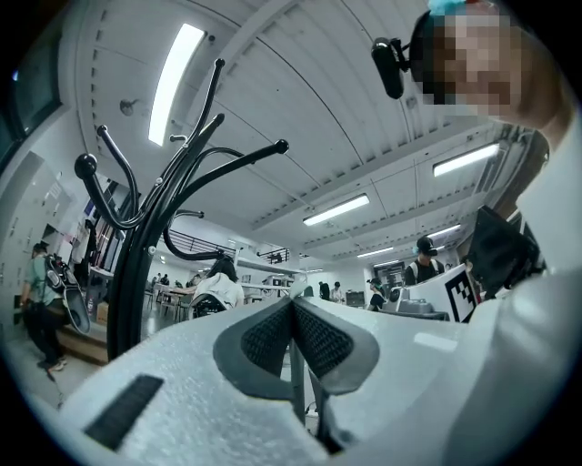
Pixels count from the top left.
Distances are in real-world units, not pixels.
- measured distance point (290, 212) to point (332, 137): 1.48 m
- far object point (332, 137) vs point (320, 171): point (320, 171)
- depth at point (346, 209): 2.07 m
